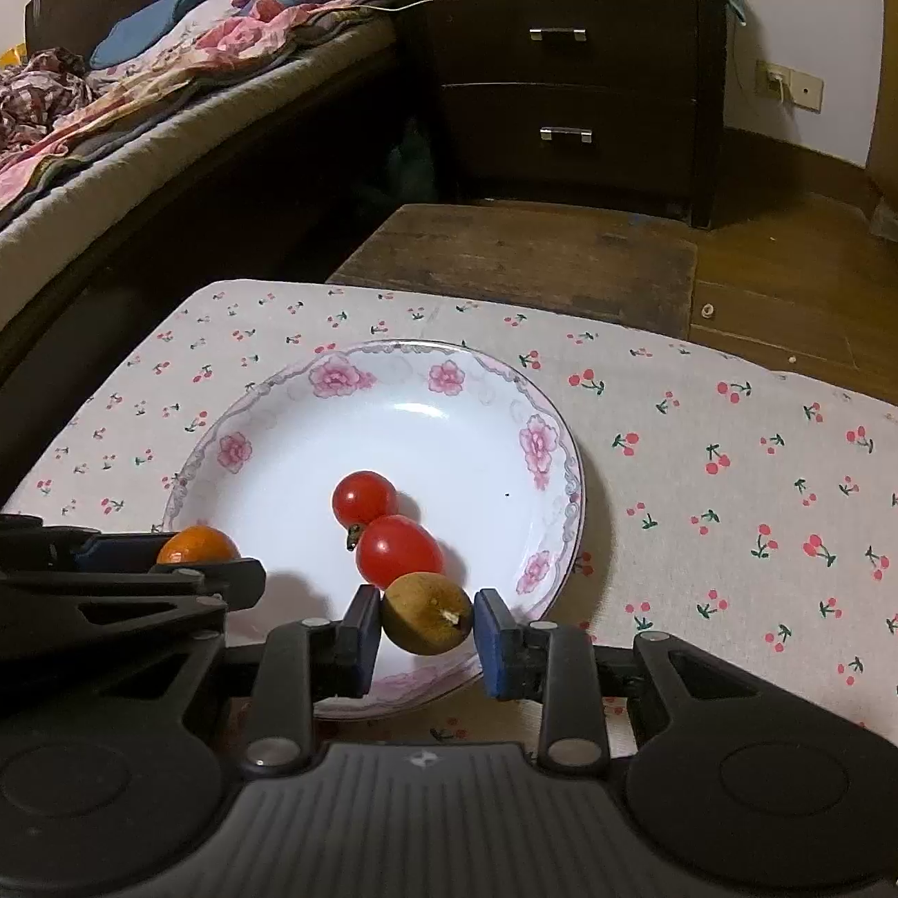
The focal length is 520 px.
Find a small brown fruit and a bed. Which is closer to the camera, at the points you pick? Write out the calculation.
Small brown fruit: at (427, 612), depth ≈ 13.9 cm
Bed: at (39, 173), depth ≈ 29.4 cm
Compare the depths: 13.9 < 29.4
Answer: small brown fruit
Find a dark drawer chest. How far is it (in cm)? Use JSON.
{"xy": [570, 104], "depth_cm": 68.7}
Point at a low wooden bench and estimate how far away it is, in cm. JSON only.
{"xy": [522, 256], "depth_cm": 36.5}
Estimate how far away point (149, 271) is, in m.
0.413
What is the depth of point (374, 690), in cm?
17.3
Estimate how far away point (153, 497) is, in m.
0.274
